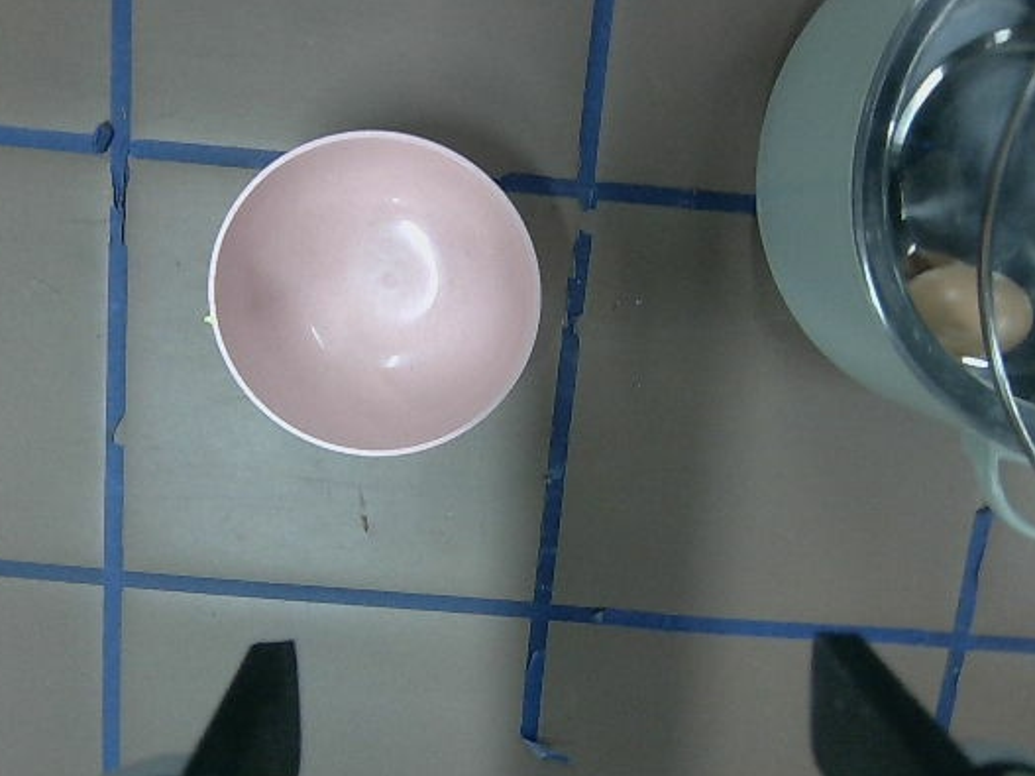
Determine the physical width of the pink bowl.
Answer:
14.9 cm.
